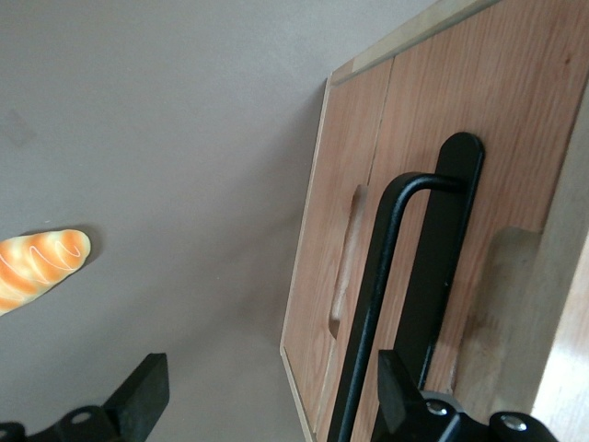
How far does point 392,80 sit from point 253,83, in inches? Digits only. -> 7.2
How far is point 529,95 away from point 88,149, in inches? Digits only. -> 14.6
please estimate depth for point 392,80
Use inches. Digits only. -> 9.4
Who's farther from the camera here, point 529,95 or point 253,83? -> point 253,83
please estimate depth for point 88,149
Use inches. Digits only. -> 14.0
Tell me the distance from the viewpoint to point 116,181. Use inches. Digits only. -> 14.4
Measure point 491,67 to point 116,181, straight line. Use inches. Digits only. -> 13.6
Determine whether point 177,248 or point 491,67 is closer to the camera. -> point 491,67
